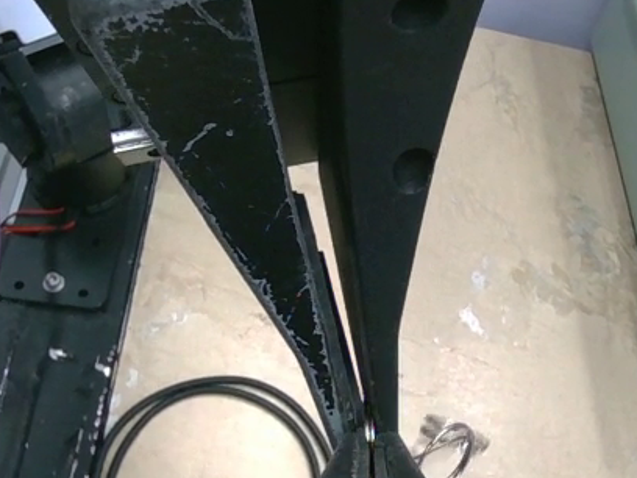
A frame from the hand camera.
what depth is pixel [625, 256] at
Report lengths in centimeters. It's 57.0 cm away.
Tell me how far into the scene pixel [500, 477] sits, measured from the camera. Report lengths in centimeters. I'd estimate 45.4 cm.
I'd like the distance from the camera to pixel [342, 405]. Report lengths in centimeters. Somewhere near 15.0 cm.
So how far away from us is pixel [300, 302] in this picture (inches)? About 5.3 in from the camera.
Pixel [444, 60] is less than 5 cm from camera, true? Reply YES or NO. NO
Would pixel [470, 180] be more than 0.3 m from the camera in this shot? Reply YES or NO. YES
